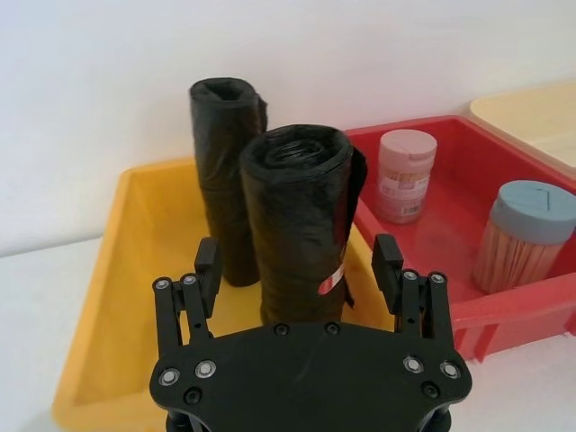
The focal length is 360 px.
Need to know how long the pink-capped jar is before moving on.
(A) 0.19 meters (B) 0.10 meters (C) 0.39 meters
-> B
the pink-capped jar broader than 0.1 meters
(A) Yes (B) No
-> B
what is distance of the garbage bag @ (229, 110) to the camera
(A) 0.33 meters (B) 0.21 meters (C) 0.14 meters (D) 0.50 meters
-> B
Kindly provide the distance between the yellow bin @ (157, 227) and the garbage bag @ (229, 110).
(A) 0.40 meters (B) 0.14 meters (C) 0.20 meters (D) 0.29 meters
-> C
